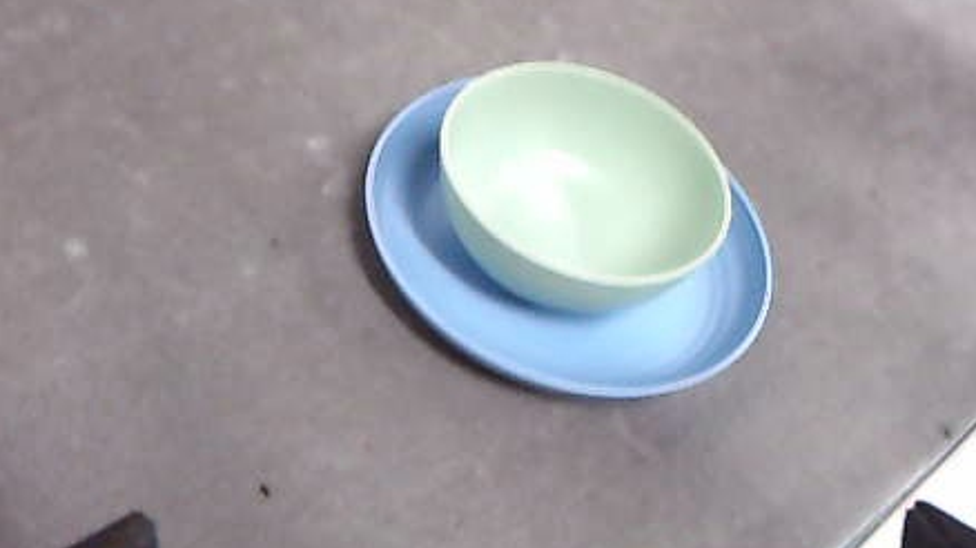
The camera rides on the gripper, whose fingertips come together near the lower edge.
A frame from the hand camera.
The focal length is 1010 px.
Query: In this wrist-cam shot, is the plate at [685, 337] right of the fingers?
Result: yes
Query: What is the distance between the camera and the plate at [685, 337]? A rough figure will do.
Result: I'd estimate 0.47 m.
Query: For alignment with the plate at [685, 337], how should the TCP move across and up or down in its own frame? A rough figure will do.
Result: It's 0.07 m right and 0.11 m down in the gripper's frame.
